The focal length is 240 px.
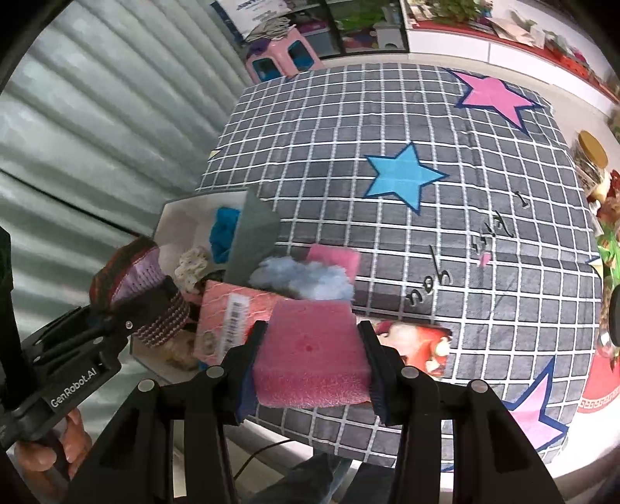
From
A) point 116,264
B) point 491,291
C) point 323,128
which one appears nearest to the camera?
point 116,264

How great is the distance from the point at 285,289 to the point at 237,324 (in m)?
0.10

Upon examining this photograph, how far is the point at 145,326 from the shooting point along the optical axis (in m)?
0.13

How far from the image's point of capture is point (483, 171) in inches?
10.93

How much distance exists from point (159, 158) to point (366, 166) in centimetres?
88.9

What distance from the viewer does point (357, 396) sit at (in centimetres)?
8.4

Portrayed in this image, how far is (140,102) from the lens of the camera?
59.8cm

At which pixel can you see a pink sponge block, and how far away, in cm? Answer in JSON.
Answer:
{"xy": [310, 349], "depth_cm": 9.6}

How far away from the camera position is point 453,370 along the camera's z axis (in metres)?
0.24

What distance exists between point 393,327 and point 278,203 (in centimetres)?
26.8

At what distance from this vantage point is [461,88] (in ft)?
1.03

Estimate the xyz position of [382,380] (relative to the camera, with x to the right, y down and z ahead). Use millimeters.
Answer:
(24, 39, 73)

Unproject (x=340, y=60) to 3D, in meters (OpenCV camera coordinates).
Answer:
(0.193, -1.395, 1.176)

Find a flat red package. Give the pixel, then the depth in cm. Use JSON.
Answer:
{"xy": [232, 322], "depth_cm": 18.7}

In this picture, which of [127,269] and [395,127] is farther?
[395,127]

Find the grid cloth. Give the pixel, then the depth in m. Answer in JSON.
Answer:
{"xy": [387, 116], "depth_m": 0.359}

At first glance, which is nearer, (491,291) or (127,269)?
(127,269)

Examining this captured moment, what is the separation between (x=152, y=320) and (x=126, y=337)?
0.088 feet

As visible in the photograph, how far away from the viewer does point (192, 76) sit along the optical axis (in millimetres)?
766

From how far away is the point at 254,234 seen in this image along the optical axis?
1.008 feet
